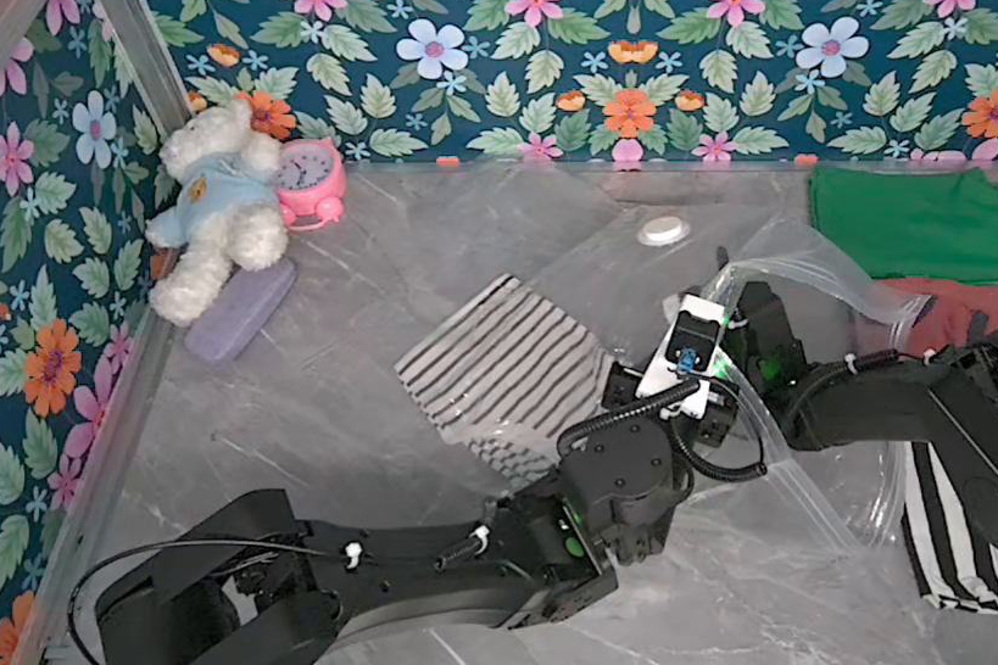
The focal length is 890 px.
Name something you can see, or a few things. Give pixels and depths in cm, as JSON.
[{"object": "green tank top", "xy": [909, 224], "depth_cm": 115.8}, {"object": "pink alarm clock", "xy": [312, 175], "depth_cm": 118.8}, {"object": "lilac pouch", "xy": [246, 300], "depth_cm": 104.5}, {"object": "white teddy bear", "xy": [224, 210], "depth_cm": 107.8}]
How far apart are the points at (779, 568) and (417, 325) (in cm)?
49.0
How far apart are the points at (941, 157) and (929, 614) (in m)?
0.647
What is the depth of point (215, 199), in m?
1.091
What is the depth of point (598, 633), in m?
0.846
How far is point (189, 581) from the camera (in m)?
0.462
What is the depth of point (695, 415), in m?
0.668
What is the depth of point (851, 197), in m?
1.176
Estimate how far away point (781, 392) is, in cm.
77.8
